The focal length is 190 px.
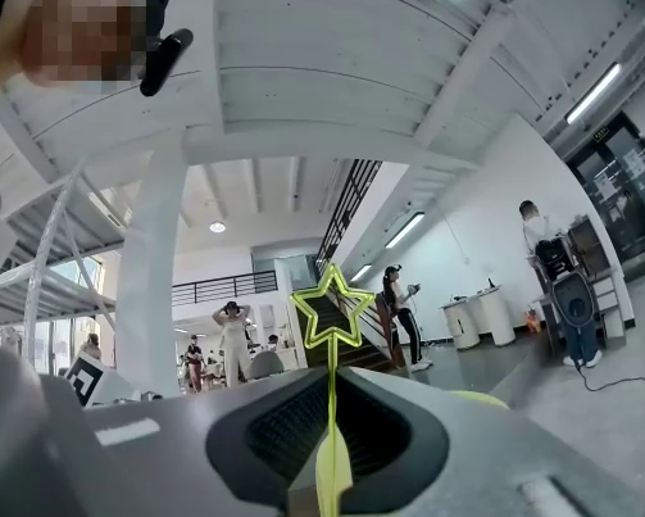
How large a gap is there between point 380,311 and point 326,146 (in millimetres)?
2463

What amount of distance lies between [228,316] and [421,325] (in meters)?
3.815

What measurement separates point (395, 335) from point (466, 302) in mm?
1223

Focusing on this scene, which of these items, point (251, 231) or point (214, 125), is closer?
point (214, 125)

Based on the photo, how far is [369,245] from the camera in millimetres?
4351

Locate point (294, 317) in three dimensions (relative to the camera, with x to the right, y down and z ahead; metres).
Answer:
(-0.424, 0.867, 2.753)

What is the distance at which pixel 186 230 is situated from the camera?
7.046 meters

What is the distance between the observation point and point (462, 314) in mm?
2376

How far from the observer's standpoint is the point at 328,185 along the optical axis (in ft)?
23.508

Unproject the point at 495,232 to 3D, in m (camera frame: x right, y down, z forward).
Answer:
(2.372, -0.397, 2.079)

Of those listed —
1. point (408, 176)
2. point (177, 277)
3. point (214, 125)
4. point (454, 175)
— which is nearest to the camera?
point (214, 125)

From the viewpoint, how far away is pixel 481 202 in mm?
2235

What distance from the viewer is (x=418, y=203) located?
316.1 centimetres

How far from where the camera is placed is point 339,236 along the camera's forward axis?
4898 mm

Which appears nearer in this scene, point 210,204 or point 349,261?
point 349,261

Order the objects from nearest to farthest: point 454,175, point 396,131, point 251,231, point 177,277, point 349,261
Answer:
1. point 396,131
2. point 454,175
3. point 349,261
4. point 177,277
5. point 251,231

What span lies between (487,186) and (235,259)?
757.3 cm

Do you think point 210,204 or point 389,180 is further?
point 210,204

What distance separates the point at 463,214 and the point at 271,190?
638.4 cm

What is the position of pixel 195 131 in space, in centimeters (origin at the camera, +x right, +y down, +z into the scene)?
(-105.8, -105.9, 130.9)

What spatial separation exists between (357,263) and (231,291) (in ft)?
14.565

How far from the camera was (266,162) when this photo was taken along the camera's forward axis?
5.868 meters

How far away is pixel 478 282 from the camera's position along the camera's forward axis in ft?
7.897
